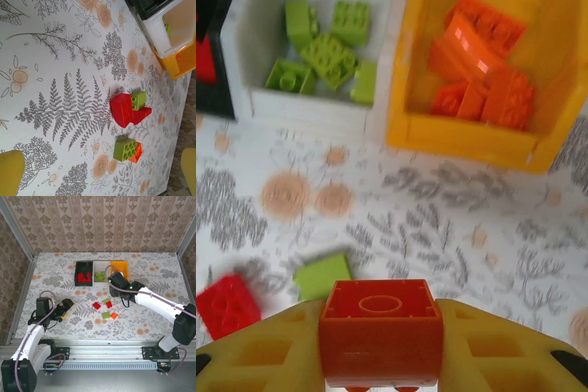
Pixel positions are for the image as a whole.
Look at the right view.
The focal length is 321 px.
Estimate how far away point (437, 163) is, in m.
0.266
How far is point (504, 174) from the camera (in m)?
0.261
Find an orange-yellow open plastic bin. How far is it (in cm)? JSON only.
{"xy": [471, 134], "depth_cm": 22.6}
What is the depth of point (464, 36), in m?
0.245
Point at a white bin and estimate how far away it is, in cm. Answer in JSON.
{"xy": [308, 110], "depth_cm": 23.7}
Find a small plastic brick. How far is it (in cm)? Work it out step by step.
Position in the image: (381, 319)
Endpoints: (319, 332), (442, 332)
Span in the image = 442 - 319 = 123 px
Real span ≈ 2.8 cm
Distance = focal length * real span / span in the image = 321 * 2.8 / 123 = 7.3 cm
